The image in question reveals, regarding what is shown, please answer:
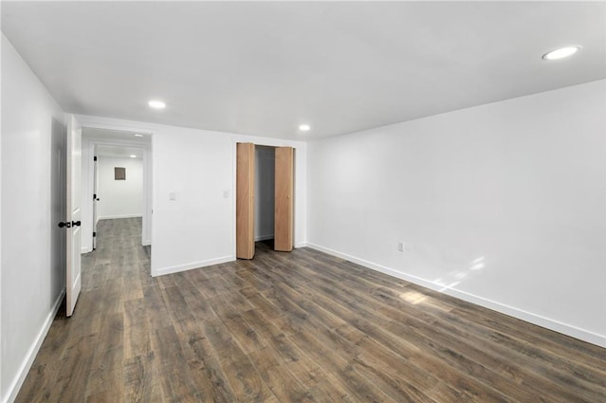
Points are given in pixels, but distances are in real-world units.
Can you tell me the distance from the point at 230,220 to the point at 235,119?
1.82 meters

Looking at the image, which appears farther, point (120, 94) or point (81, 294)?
point (81, 294)

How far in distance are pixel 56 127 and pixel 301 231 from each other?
4.08 meters

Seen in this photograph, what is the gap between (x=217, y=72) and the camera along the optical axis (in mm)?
2046

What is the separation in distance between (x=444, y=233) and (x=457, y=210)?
0.33 metres

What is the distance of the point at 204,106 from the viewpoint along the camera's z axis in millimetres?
2945

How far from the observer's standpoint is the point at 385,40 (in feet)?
5.19

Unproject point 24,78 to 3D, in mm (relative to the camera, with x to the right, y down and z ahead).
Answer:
(-1975, -874, 1861)

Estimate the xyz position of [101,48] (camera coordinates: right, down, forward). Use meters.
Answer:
(-1.30, -0.99, 1.69)

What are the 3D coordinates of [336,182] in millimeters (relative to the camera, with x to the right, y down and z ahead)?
(618, -353, 4874)

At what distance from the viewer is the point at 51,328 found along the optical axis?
242cm

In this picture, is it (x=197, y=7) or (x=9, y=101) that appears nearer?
(x=197, y=7)

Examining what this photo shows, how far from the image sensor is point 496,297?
282cm

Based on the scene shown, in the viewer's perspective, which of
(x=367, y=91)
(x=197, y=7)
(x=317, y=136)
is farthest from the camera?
(x=317, y=136)

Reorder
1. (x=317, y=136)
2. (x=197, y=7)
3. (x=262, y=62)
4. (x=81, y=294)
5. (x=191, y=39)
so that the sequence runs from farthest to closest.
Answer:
1. (x=317, y=136)
2. (x=81, y=294)
3. (x=262, y=62)
4. (x=191, y=39)
5. (x=197, y=7)

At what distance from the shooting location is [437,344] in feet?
7.34

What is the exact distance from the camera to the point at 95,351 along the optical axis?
2.12m

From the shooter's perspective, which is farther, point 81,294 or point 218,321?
point 81,294

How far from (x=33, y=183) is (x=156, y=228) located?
190 cm

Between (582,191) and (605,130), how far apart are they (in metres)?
0.52

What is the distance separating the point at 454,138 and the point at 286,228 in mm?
3286

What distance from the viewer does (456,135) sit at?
3.12 m

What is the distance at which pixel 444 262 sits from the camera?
3.28 meters
